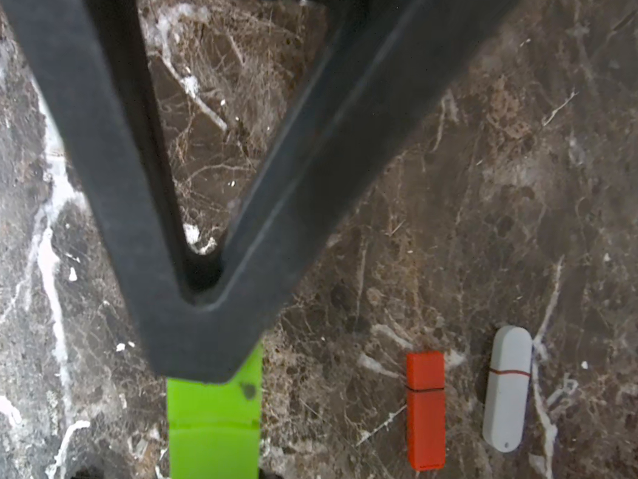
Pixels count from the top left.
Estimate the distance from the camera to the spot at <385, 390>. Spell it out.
nine inches

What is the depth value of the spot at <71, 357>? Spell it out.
seven inches

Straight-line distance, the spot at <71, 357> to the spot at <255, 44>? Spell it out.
six inches

